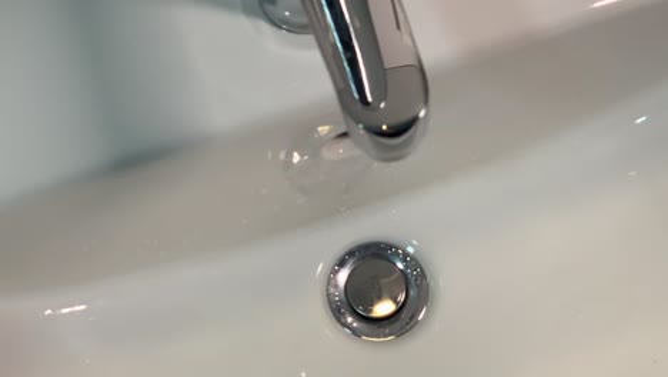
> Do you know how wide the chrome drain stopper is, in m? Return JSON.
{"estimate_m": 0.064}
